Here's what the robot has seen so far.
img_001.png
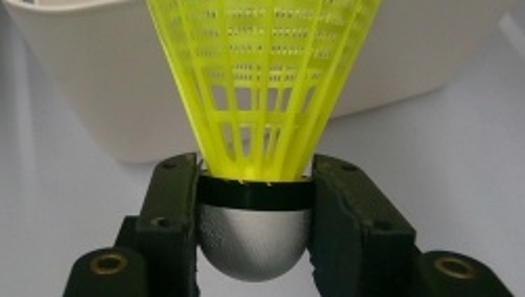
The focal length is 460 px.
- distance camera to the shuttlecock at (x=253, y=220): 9.1 cm
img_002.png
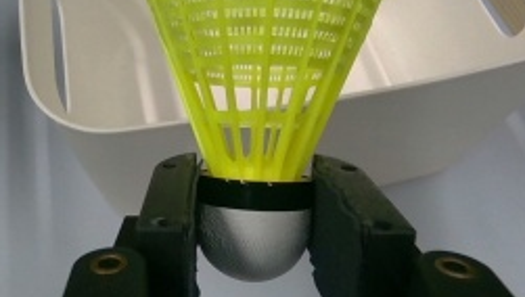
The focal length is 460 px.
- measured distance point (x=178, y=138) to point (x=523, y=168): 27.7 cm
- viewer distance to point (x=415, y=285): 7.2 cm
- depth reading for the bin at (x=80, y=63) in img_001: 17.4 cm
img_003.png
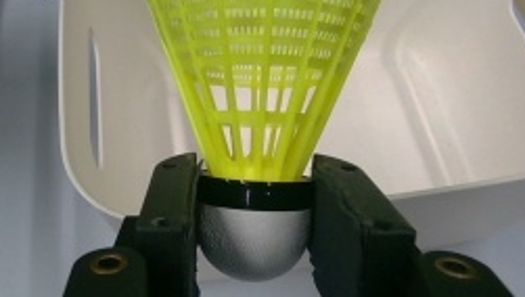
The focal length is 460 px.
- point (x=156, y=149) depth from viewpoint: 31.3 cm
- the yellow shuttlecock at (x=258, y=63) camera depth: 8.4 cm
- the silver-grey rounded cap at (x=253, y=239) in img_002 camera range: 9.2 cm
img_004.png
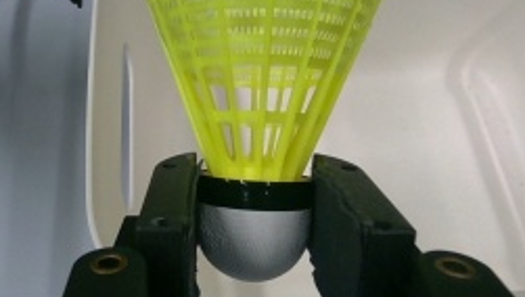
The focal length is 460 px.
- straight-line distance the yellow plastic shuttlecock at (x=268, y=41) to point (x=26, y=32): 32.1 cm
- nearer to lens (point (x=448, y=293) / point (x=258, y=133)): point (x=448, y=293)
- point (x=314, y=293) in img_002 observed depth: 28.7 cm
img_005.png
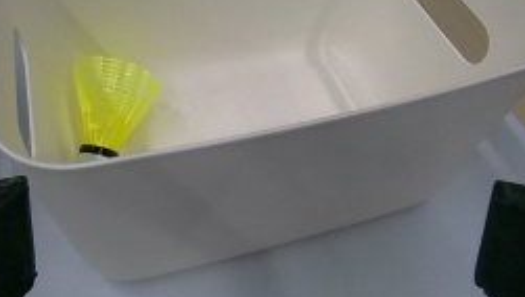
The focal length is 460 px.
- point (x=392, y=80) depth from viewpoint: 34.9 cm
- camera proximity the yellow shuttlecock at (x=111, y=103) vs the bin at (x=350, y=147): the bin
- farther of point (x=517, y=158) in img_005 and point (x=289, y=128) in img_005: point (x=517, y=158) in img_005
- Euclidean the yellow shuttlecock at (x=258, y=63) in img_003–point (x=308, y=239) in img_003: 4.0 cm
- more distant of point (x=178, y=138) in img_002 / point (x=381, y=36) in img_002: point (x=381, y=36) in img_002
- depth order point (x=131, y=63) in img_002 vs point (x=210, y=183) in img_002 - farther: point (x=131, y=63) in img_002
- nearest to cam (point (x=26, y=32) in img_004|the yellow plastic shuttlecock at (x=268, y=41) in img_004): the yellow plastic shuttlecock at (x=268, y=41) in img_004
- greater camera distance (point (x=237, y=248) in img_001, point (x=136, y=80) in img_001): point (x=136, y=80) in img_001
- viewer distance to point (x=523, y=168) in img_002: 34.6 cm
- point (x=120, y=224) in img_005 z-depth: 19.5 cm
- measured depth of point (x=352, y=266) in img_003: 7.7 cm
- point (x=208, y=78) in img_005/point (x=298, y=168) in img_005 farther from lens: point (x=208, y=78) in img_005
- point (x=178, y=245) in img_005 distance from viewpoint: 23.4 cm
